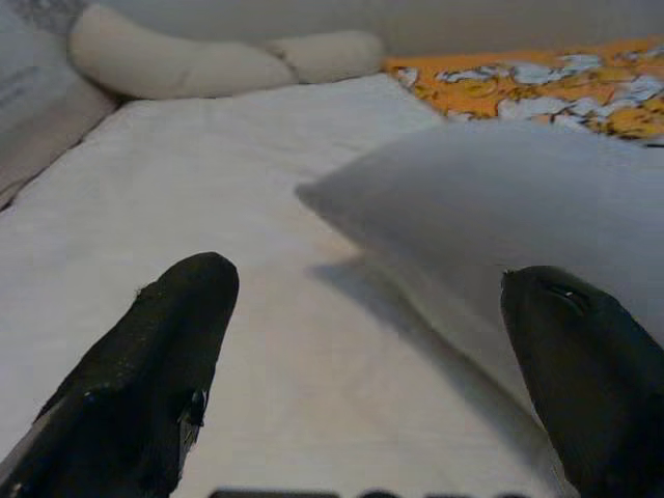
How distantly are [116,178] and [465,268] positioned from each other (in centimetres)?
56.6

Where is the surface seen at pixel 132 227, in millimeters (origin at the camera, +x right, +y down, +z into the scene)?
(-243, -25, 505)

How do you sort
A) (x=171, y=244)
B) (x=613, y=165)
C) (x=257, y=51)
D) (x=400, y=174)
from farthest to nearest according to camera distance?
(x=257, y=51), (x=171, y=244), (x=400, y=174), (x=613, y=165)

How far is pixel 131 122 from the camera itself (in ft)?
2.776

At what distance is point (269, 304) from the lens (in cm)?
37.5

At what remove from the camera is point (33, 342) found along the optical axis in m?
0.353

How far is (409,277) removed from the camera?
28.8 centimetres

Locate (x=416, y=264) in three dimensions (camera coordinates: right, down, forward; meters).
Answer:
(0.053, 0.010, 0.276)

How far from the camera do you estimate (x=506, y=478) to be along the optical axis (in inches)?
9.53

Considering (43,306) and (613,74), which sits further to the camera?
(613,74)

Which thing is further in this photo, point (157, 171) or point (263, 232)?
point (157, 171)

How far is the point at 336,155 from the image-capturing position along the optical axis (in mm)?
658

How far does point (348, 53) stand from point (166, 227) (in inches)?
28.27

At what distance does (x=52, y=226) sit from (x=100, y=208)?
5.9 centimetres

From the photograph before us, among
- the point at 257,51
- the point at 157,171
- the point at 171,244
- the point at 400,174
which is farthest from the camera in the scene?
the point at 257,51

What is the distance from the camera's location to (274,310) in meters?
0.368

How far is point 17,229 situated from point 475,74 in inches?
35.62

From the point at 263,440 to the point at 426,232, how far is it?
16.8cm

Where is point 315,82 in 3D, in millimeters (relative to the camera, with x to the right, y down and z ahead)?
(-46, -398, 1012)

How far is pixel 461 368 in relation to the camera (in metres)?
0.305

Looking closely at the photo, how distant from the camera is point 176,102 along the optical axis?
938 millimetres

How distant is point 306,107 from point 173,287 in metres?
0.832
